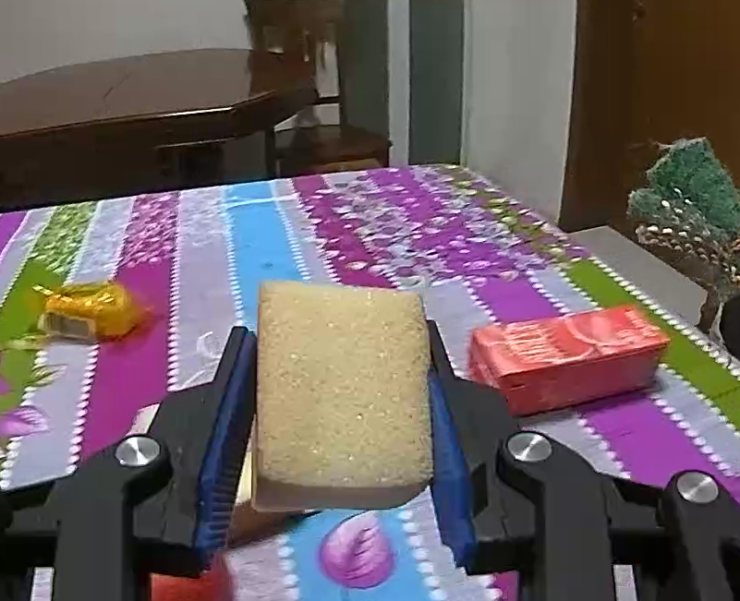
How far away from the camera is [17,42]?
5.684 ft

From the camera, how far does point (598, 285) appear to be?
0.486 meters

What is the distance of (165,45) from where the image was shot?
1.948 m

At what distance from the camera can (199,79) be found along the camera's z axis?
1367 mm

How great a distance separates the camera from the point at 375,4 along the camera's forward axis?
2.200 meters

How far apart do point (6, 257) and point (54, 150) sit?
57.5cm

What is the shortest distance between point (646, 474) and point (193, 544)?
1.002 feet

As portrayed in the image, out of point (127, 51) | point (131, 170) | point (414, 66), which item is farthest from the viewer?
point (414, 66)

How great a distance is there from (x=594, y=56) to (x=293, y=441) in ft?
7.278

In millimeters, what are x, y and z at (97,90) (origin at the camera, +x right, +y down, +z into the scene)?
(-715, -530, 1285)

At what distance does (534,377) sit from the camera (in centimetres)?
33.1

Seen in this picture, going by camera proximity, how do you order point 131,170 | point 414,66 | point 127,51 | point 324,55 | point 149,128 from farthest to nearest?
point 414,66
point 324,55
point 127,51
point 131,170
point 149,128

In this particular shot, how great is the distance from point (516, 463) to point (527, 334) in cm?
29.8

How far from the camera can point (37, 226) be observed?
608 mm

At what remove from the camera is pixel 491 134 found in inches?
102.40

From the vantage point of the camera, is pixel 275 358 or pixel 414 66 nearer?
pixel 275 358

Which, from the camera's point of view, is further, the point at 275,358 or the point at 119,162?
the point at 119,162

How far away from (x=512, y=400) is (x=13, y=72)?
228.1cm

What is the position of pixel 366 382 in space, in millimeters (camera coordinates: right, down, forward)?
(-1, 14, 98)

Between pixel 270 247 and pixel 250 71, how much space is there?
3.468ft

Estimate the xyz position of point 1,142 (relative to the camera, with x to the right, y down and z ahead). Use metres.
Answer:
(-0.755, -0.297, 0.948)

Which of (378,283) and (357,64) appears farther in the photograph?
(357,64)

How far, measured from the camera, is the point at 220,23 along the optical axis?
1975mm
